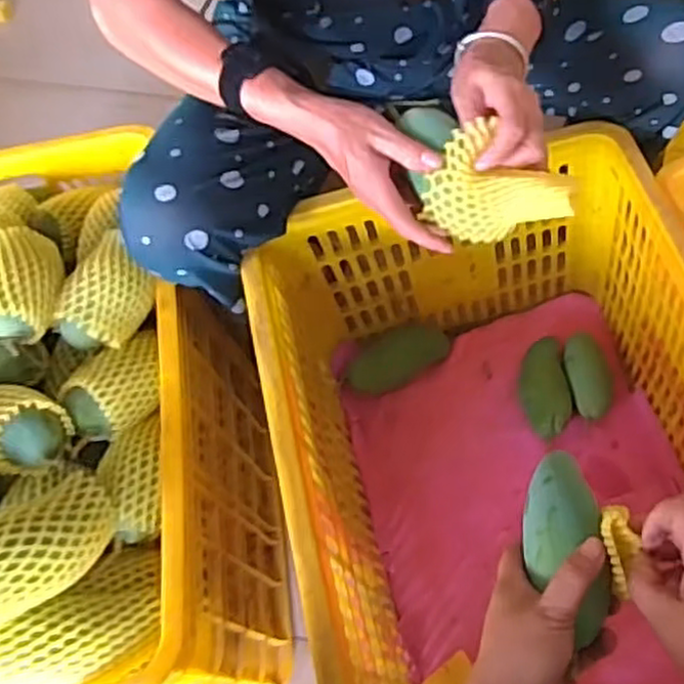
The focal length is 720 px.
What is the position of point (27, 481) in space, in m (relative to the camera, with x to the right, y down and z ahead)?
(-0.252, 0.119, 0.685)

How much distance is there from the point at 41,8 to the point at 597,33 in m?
1.29

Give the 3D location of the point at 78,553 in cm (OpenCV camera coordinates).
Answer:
(-19.5, 16.6, 62.4)

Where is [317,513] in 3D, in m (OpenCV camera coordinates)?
(-0.015, 0.148, 0.639)

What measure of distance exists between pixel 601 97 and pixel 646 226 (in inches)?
5.81

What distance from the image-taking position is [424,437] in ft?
3.09

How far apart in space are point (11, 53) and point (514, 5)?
4.402 ft

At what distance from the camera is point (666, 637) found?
383 mm

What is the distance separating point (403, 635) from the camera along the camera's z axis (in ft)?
2.72

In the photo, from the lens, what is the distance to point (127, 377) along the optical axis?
725 mm

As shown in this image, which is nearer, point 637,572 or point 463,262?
point 637,572

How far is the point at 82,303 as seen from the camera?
0.73m

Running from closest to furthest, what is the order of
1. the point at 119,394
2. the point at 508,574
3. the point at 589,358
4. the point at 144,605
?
the point at 508,574 → the point at 144,605 → the point at 119,394 → the point at 589,358

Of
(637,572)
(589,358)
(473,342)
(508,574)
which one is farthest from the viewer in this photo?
(473,342)

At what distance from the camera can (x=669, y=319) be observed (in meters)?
0.72

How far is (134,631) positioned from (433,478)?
0.41 meters

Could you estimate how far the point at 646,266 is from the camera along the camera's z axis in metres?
0.74

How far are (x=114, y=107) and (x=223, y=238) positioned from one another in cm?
119.5

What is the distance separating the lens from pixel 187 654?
61.5 cm

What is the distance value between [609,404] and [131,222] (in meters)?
0.57

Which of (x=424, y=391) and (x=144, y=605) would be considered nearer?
(x=144, y=605)

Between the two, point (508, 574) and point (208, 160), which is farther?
point (208, 160)

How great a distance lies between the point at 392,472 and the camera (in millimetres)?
928
